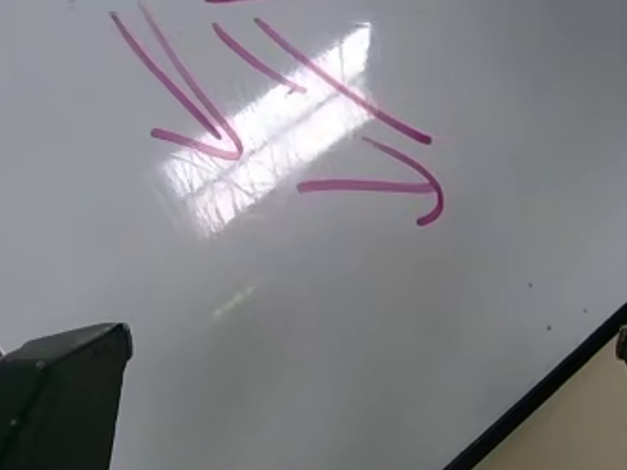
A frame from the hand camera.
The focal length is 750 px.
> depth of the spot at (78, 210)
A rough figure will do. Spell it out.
sixteen centimetres
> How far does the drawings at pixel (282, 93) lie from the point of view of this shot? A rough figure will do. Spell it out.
eighteen centimetres
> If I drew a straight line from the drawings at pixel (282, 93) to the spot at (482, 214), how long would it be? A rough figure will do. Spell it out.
six centimetres
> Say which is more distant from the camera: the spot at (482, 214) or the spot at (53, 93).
the spot at (482, 214)
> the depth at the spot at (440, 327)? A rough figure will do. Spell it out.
eighteen centimetres
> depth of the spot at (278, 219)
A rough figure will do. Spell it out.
eighteen centimetres
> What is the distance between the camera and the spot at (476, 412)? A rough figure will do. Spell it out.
eighteen centimetres
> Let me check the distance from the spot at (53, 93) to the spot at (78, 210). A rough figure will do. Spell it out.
three centimetres
